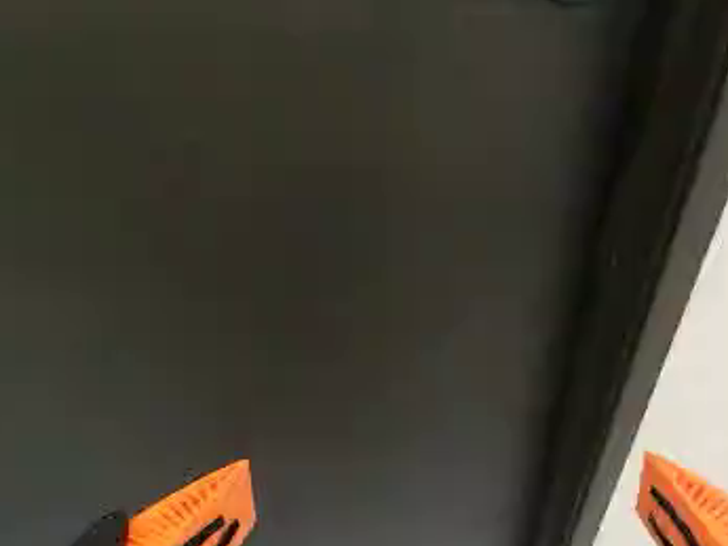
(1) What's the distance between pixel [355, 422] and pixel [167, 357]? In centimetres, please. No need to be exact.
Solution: ~21 centimetres.
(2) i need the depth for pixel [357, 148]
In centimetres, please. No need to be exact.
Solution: ~43 centimetres.
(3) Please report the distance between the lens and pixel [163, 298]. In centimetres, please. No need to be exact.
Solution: ~49 centimetres.
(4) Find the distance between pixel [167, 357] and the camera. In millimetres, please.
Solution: ~521 millimetres.
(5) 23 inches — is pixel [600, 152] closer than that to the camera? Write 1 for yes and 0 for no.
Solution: 1
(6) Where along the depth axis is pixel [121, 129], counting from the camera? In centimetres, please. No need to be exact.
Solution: ~42 centimetres.
